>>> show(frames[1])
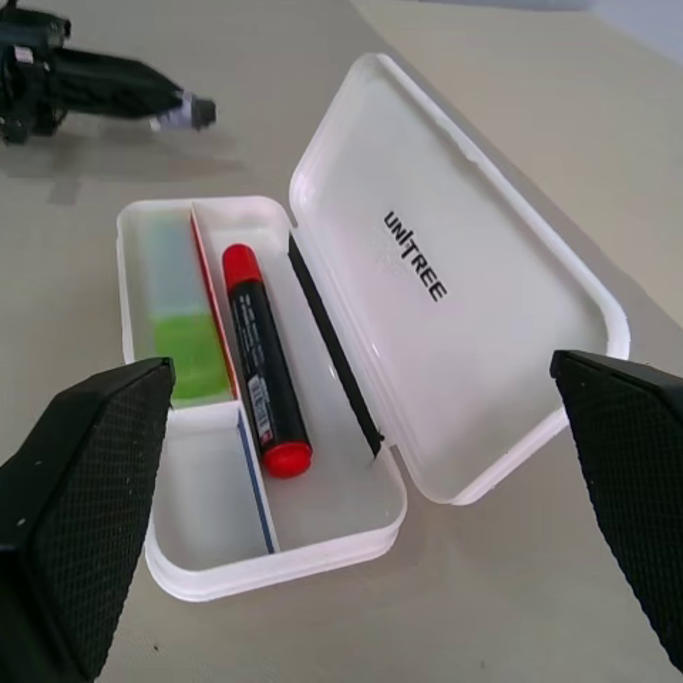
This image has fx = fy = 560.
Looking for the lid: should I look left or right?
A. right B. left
A
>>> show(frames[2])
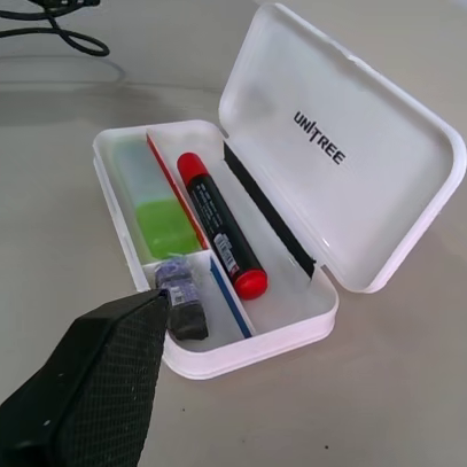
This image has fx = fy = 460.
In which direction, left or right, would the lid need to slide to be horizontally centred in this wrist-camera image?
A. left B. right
A
